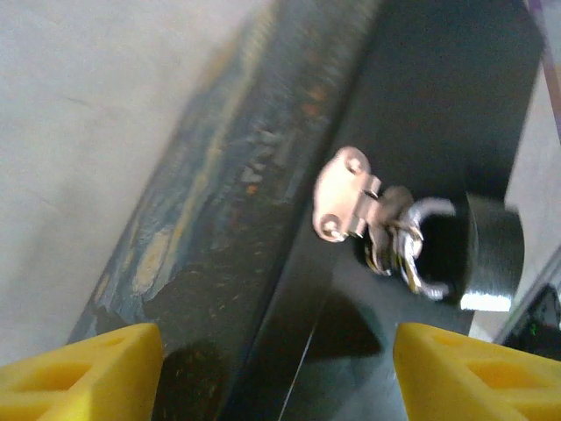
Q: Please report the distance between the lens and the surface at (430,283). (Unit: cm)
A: 10.1
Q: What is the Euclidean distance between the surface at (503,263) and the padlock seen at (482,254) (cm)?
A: 1.0
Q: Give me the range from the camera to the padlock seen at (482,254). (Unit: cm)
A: 9.8
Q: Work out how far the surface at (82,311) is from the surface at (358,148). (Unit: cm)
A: 19.7
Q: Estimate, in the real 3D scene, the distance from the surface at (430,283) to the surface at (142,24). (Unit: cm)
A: 23.3
